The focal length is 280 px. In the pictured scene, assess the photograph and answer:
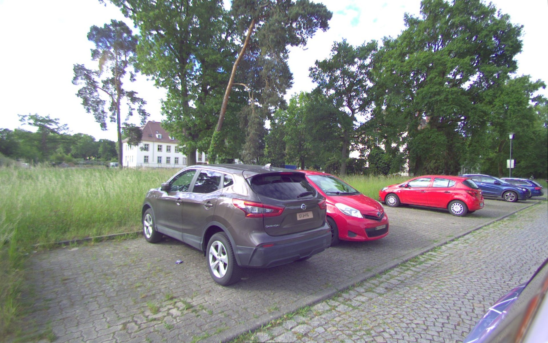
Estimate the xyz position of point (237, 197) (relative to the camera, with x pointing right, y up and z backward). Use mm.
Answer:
(-433, -365, -3685)

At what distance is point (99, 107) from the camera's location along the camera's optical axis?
41047 millimetres

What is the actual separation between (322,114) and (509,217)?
84.7ft

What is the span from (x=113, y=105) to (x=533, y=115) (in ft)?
264

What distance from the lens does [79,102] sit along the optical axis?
131 feet

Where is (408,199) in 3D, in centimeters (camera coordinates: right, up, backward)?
(587, -128, -1206)

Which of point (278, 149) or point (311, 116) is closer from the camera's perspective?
point (311, 116)

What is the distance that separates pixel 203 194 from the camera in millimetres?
4391

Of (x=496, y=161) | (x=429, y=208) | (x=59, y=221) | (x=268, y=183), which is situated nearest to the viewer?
(x=268, y=183)

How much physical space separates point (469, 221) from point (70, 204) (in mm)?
11559

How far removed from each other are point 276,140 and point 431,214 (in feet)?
160

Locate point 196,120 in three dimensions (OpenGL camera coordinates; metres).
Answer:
(-7.59, 4.65, -28.97)

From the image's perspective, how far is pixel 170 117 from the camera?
30.5 meters

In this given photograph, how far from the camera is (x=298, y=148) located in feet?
194

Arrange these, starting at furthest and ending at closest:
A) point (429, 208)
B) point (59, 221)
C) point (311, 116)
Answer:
1. point (311, 116)
2. point (429, 208)
3. point (59, 221)

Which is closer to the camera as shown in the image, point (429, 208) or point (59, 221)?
point (59, 221)

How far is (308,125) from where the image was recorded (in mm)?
33580

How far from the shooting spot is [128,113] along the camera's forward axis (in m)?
42.8

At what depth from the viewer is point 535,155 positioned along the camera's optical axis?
59278mm

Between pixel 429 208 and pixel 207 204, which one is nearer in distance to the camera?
pixel 207 204

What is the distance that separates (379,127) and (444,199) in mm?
27625

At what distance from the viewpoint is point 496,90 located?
128 ft

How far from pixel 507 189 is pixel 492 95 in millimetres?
22523
